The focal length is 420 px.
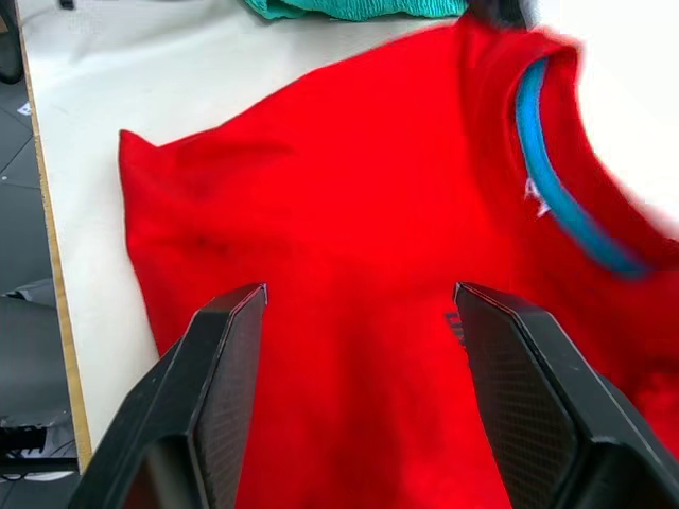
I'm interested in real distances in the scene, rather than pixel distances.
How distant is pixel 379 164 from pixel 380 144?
0.01 meters

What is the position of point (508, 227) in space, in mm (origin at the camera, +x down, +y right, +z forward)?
(-11, 74, 180)

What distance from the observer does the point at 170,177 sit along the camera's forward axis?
184 millimetres

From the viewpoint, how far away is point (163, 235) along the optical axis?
0.17 meters

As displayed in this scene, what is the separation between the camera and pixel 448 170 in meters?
0.20

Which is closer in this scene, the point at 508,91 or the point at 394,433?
the point at 394,433

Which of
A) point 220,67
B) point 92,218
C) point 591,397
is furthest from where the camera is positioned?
point 220,67

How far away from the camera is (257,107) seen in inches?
7.89

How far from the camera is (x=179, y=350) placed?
0.219 ft

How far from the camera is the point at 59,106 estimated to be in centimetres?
22.5

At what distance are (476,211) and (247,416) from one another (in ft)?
0.46

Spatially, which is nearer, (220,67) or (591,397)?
(591,397)

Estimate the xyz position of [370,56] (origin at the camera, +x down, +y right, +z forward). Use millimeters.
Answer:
(-100, 16, 209)

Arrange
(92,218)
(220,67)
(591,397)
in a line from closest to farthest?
(591,397)
(92,218)
(220,67)

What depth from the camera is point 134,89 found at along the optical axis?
0.24 m

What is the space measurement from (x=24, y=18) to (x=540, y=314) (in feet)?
1.13

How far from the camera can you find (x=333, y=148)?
0.629 feet

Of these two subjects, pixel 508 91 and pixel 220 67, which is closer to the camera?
pixel 508 91

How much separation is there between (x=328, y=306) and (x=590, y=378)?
10.0 centimetres

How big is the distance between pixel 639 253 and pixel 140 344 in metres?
0.19

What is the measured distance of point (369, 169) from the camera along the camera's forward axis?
0.623ft

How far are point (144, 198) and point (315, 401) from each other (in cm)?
11.2

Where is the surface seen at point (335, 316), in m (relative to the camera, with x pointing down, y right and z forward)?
(0.023, -0.001, 0.150)
